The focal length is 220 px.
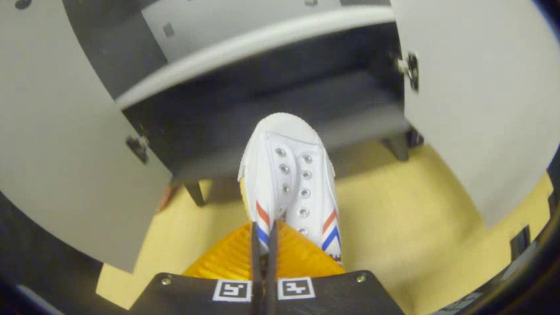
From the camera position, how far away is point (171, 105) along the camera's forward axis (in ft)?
1.386

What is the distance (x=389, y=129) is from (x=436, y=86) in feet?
0.401

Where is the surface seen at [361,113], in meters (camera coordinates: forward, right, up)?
(0.362, 0.152, 0.086)

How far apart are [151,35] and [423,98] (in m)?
0.599

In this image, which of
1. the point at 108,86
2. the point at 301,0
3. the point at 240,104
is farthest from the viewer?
the point at 240,104

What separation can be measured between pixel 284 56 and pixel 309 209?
1.534 ft

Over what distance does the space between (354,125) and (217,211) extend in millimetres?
337

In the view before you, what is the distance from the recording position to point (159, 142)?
1.172ft

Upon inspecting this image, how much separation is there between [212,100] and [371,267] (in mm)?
561

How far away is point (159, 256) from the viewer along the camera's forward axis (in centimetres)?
36.4

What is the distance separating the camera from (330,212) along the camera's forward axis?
0.152 m

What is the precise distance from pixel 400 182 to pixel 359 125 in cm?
15.1

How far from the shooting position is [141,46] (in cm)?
34.1

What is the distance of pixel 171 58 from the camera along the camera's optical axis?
1.441 ft

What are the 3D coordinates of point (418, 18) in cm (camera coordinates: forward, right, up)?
(15.4, 16.6, 17.0)

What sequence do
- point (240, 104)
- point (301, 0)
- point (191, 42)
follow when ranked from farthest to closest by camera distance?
point (240, 104) → point (191, 42) → point (301, 0)

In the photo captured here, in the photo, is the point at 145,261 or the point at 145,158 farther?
the point at 145,261

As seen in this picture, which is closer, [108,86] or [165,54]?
[108,86]

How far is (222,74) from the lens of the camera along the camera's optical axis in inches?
19.77

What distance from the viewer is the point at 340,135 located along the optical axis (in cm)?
33.6

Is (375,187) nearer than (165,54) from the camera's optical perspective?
Yes

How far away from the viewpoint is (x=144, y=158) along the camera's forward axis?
306 mm

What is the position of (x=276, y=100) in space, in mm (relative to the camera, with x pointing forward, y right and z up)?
(499, -8, 158)
